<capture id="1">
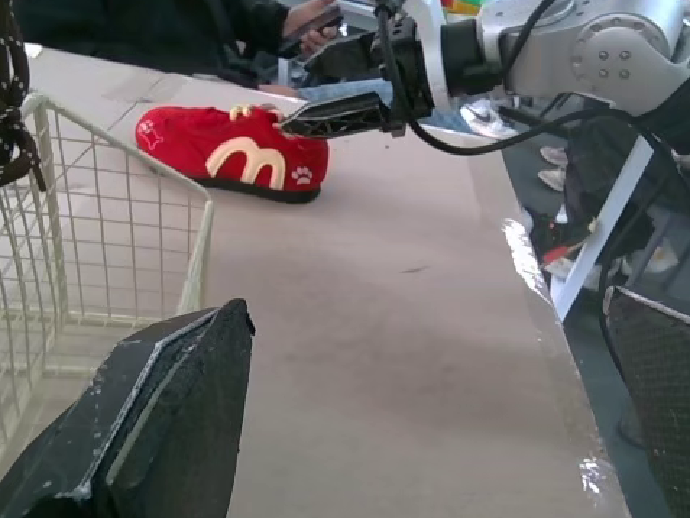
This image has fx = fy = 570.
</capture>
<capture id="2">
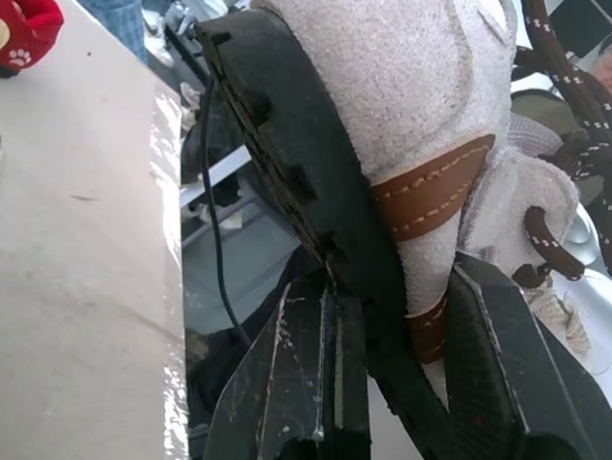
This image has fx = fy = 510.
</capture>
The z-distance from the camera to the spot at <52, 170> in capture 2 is 411 millimetres.
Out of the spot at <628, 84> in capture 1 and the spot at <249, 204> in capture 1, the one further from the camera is the spot at <249, 204> in capture 1.
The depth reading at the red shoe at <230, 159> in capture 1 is 471 millimetres.
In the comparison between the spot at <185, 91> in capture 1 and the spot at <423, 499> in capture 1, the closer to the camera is the spot at <423, 499> in capture 1.
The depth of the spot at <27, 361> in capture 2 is 301 millimetres.
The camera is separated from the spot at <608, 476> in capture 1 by 291 millimetres.
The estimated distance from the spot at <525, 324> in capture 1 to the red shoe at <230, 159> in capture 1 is 264 millimetres.
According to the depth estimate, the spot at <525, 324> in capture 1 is 389 millimetres from the camera.
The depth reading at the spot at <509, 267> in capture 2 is 113 millimetres.
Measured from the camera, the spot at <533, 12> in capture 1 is 319 millimetres away.
